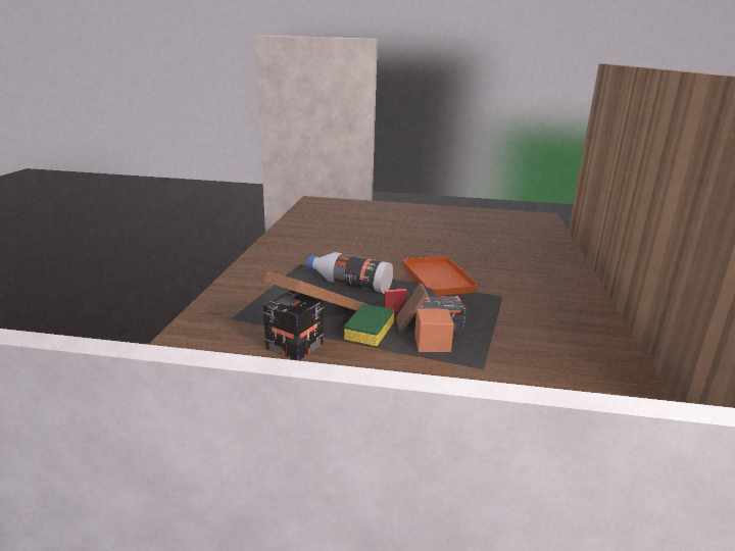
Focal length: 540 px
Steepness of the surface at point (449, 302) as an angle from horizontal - 0 deg
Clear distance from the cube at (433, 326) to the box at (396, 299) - 7.8 cm
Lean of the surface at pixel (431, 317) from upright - 90 deg
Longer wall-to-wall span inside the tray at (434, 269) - 17.1 cm
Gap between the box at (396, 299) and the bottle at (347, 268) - 7.3 cm
